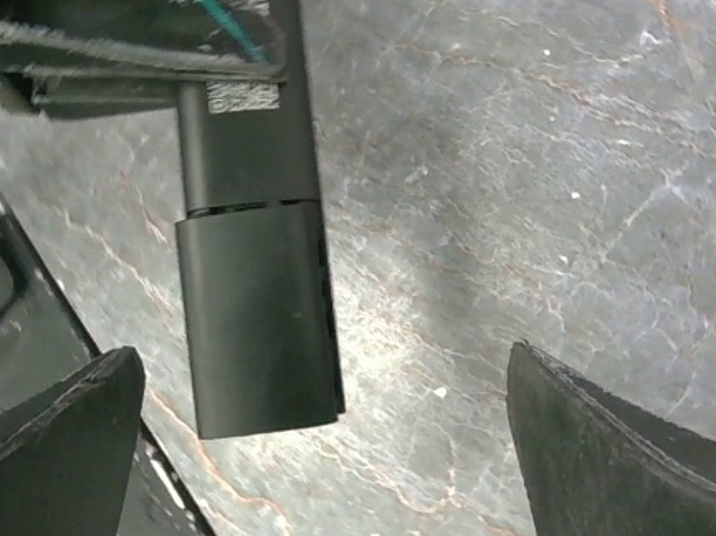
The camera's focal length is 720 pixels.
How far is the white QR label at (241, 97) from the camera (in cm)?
20.9
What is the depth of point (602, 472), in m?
0.096
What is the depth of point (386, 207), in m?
0.318
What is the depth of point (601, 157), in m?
0.286
